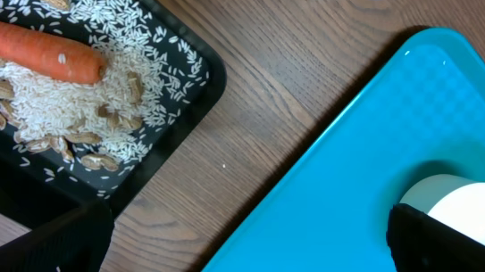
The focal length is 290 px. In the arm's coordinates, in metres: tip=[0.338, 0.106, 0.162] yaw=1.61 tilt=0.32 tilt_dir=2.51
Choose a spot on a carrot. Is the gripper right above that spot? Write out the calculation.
Carrot: at (37, 49)
Spot straight below the gripper: (212, 111)
Error right in the picture ~ -0.120 m
Error up in the picture ~ 0.053 m
Picture right, in the arm's axes = (cos(yaw), sin(yaw)) = (cos(1.61), sin(1.61)) = (-0.039, 0.999)
Picture up, in the arm's axes = (-sin(yaw), cos(yaw)) = (-0.999, -0.039)
Move = error right * picture right + error up * picture up = -0.120 * (-0.039, 0.999) + 0.053 * (-0.999, -0.039) = (-0.048, -0.122) m
New position = tip + move = (0.338, 0.106) + (-0.048, -0.122) = (0.290, -0.016) m
Distance to move = sqrt((-0.048)**2 + (-0.122)**2) = 0.131 m
Lined up (within 0.02 m)? 0.131 >= 0.02, so no
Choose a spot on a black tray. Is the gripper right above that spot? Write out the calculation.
Black tray: at (165, 137)
Spot straight below the gripper: (212, 111)
Error right in the picture ~ -0.041 m
Error up in the picture ~ -0.020 m
Picture right, in the arm's axes = (cos(yaw), sin(yaw)) = (cos(1.61), sin(1.61)) = (-0.039, 0.999)
Picture up, in the arm's axes = (-sin(yaw), cos(yaw)) = (-0.999, -0.039)
Move = error right * picture right + error up * picture up = -0.041 * (-0.039, 0.999) + (-0.020) * (-0.999, -0.039) = (0.022, -0.040) m
New position = tip + move = (0.338, 0.106) + (0.022, -0.040) = (0.360, 0.066) m
Distance to move = sqrt(0.022**2 + (-0.040)**2) = 0.046 m
Lined up (within 0.02 m)? 0.046 >= 0.02, so no
